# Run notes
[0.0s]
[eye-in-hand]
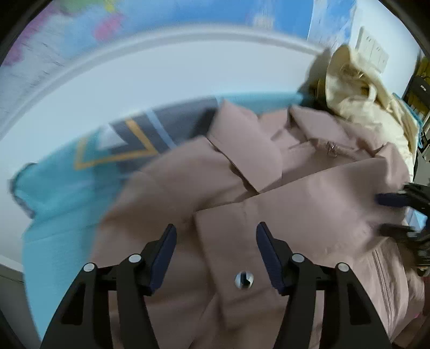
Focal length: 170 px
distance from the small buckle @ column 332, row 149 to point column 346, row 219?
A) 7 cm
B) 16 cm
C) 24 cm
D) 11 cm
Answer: D
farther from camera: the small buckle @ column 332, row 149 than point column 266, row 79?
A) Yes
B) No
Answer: B
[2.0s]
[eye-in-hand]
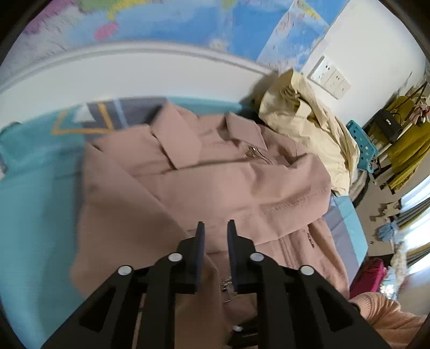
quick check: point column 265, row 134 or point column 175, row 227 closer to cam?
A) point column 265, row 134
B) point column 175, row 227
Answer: B
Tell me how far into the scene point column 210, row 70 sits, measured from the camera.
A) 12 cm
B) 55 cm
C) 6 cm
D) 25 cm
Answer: D
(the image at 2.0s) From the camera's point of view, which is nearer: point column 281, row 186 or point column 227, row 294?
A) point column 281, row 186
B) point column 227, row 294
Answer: B
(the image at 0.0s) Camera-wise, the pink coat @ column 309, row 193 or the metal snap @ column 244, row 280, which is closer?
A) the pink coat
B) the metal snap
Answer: B
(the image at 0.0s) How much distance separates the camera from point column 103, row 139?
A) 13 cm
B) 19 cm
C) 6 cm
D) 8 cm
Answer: B
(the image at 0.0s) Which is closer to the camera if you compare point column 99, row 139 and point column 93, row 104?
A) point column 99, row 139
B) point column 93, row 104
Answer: B
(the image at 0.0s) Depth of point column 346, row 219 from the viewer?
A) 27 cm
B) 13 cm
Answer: B
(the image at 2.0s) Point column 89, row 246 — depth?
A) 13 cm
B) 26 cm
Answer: A
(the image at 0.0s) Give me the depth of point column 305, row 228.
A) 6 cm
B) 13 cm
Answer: B
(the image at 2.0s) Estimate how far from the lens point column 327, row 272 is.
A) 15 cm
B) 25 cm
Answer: B
